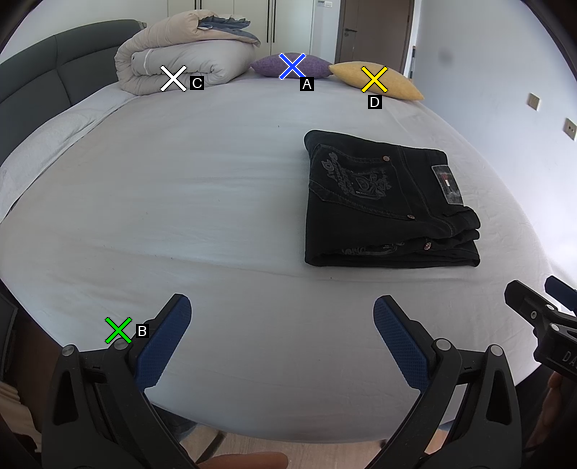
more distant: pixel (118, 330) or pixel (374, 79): pixel (374, 79)
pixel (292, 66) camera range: 0.877 m
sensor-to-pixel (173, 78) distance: 0.801 m
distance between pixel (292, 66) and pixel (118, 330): 1.188 m
